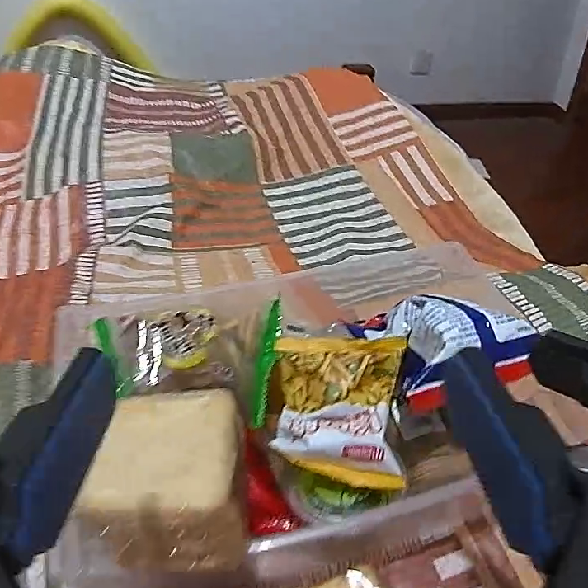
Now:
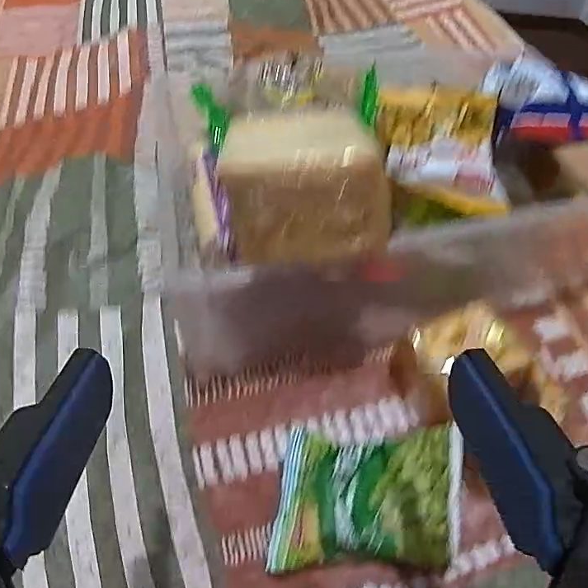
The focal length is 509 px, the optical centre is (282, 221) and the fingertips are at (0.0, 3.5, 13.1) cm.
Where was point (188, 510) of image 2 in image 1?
out of view
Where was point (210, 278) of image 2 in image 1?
[90, 570]
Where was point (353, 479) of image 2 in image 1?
out of view
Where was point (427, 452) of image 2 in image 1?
out of view
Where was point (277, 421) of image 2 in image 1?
out of view
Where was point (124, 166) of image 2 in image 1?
[47, 374]
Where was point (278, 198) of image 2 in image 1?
[130, 533]
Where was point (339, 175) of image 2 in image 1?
[177, 526]
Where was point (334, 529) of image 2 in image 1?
out of view
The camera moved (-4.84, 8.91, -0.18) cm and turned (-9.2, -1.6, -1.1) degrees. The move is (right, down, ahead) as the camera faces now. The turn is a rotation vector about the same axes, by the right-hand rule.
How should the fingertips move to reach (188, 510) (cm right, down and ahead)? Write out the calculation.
Match in image 1: out of view, so can't triangulate
Depth by eye ≈ 18.3 cm
Right of the camera ≈ -3.9 cm
Down from the camera ≈ 12.0 cm
Offset = (right, down, depth) - fingertips = (-3.9, 12.0, 18.3) - (0.0, 3.5, 13.1) = (-3.9, 8.5, 5.2) cm
Would closing now pinch that exact spot? no
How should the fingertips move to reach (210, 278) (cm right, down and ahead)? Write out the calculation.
Match in image 1: (90, 570)
Lens distortion: too large to triangulate
Depth by eye ≈ 17.5 cm
Right of the camera = (x - centre x) * depth / focal length = (210 - 282) * 17.5 / 509 = -2.5 cm
Down from the camera = (y - centre y) * depth / focal length = (278 - 221) * 17.5 / 509 = 2.0 cm
Offset = (right, down, depth) - fingertips = (-2.5, 2.0, 17.5) - (0.0, 3.5, 13.1) = (-2.5, -1.5, 4.4) cm
Would closing now pinch that exact spot? no
